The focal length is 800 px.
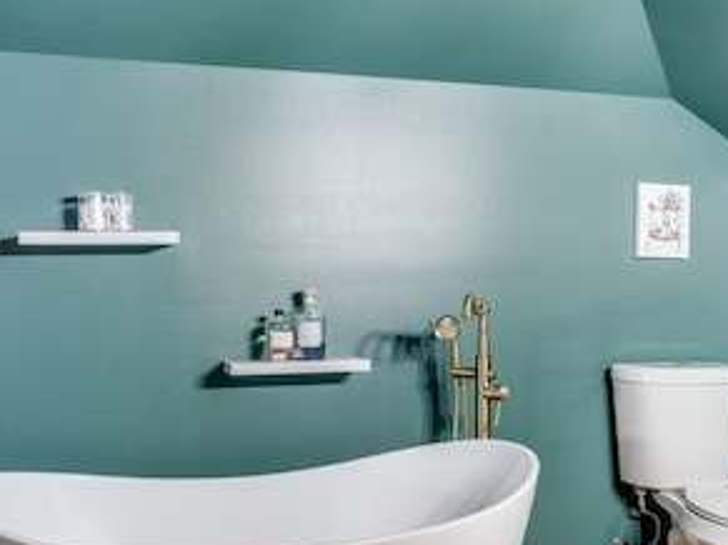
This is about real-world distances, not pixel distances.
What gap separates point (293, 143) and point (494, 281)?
31.2 inches

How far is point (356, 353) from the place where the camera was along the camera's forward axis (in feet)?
8.25

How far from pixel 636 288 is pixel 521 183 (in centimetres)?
56

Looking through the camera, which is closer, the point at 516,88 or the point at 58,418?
the point at 58,418

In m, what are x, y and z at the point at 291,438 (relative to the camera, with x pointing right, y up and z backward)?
(-0.22, -0.52, -2.45)

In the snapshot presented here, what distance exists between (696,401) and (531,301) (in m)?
0.62

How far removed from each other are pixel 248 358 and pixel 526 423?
96 centimetres

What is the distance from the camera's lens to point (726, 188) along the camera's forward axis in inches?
114

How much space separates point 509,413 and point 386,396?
1.40 feet

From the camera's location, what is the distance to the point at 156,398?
2348mm

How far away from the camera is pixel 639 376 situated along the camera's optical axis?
256cm

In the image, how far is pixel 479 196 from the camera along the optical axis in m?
2.65

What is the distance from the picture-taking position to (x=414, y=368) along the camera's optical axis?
257 centimetres

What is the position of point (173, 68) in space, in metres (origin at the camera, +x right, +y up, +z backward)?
(-0.55, 0.59, -2.40)

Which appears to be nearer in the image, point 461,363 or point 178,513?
point 178,513

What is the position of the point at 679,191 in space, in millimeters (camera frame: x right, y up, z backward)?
(1133, 289, -2826)

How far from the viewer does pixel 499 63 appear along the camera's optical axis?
8.48 ft

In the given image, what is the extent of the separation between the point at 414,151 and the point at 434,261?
361 mm

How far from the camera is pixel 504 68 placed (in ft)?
8.55

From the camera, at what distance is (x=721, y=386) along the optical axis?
2.55m

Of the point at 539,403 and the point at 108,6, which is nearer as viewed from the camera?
the point at 108,6
